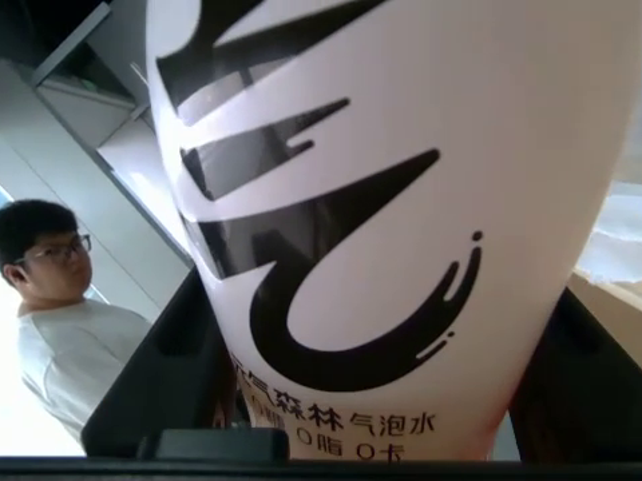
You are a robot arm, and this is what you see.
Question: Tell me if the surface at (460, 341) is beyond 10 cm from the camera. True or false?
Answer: False.

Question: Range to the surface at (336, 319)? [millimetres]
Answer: It's roughly 66 mm from the lens.

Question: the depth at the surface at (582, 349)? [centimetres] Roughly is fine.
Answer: Roughly 8 cm.

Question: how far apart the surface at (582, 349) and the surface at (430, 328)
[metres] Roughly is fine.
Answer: I get 0.04 m.

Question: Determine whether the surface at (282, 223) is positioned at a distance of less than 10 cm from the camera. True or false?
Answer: True.

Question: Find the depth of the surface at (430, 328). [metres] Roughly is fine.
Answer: Maybe 0.07 m.

